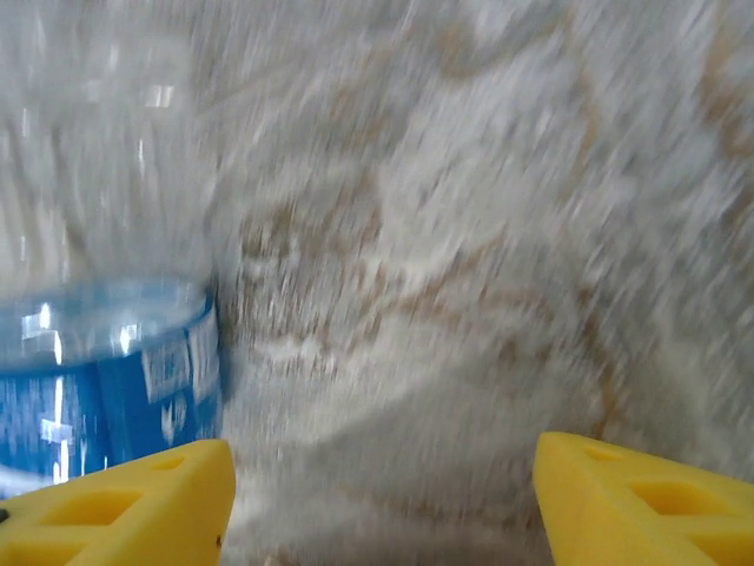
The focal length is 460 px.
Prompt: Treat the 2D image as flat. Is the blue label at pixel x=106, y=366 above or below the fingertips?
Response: above

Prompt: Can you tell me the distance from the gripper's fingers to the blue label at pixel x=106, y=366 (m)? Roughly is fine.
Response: 0.06

